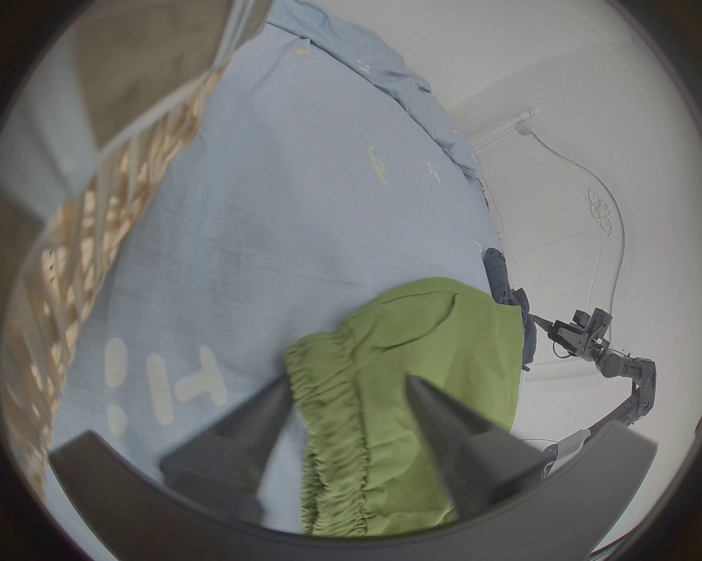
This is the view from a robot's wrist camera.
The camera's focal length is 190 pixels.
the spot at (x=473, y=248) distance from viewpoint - 35.6 cm
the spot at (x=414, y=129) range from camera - 34.1 cm
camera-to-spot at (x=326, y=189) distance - 12.2 cm
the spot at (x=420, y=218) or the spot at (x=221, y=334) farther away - the spot at (x=420, y=218)
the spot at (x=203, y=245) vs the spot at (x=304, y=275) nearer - the spot at (x=203, y=245)
